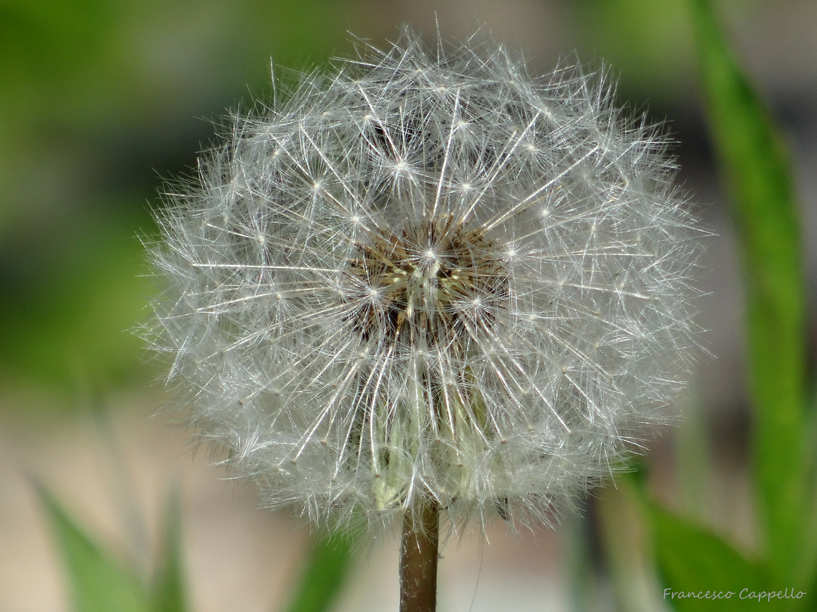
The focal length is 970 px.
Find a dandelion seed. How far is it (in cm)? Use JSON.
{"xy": [428, 289], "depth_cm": 7.2}
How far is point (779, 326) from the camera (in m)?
0.081
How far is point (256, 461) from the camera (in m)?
0.075
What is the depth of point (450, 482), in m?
0.071
